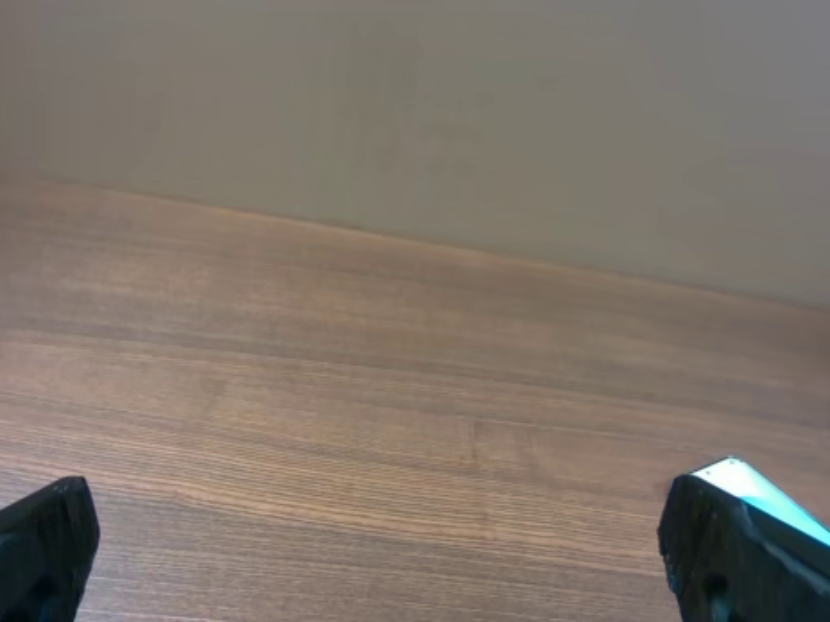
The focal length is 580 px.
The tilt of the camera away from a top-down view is 60 deg.
